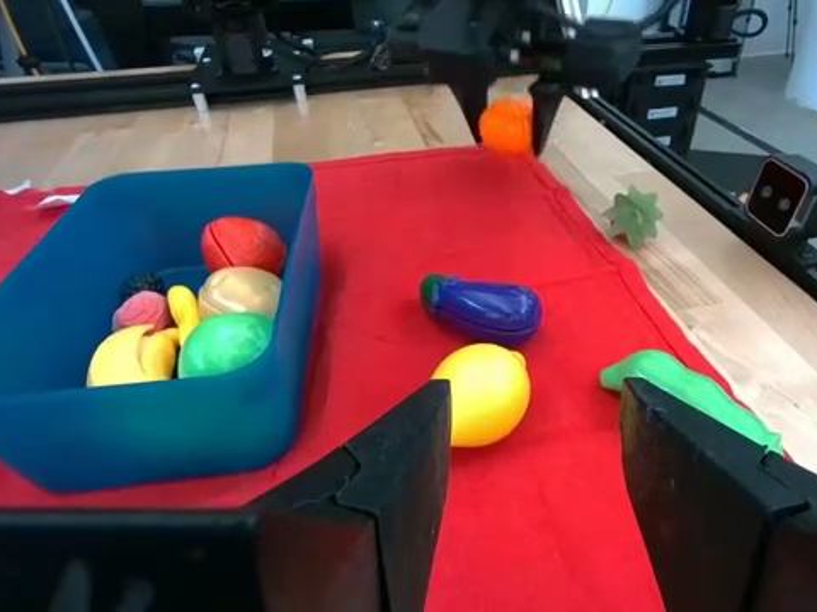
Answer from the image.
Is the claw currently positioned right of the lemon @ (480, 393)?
Yes

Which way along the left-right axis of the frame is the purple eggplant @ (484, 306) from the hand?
Left

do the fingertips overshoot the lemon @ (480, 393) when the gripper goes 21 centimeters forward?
Yes

